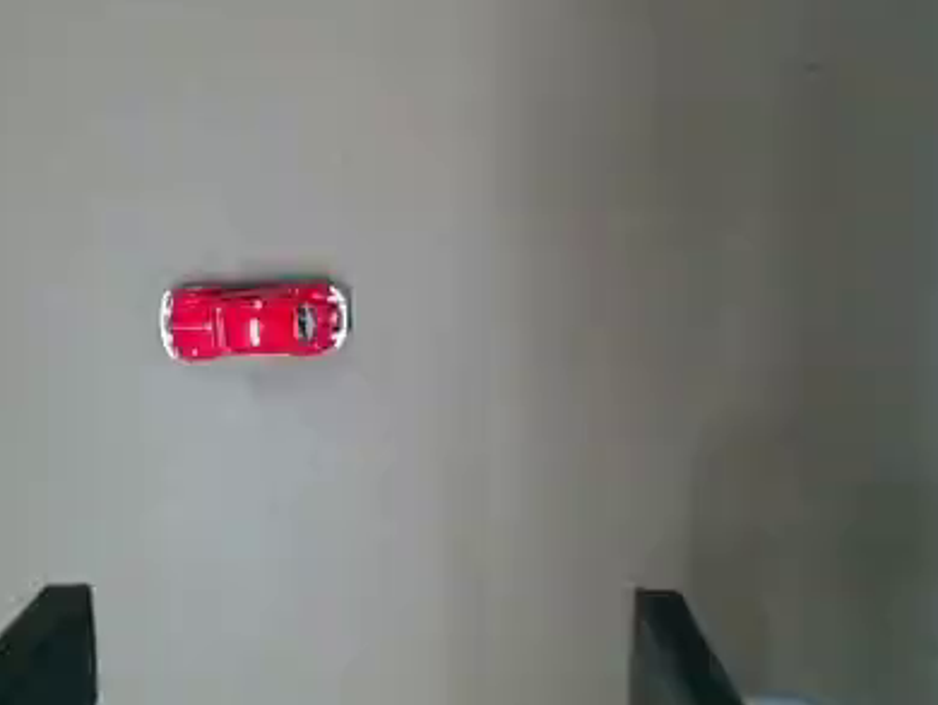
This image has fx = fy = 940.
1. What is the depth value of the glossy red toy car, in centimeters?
~57.8 centimetres.
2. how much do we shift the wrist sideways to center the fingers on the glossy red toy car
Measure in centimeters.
Left: 7.5 centimetres.
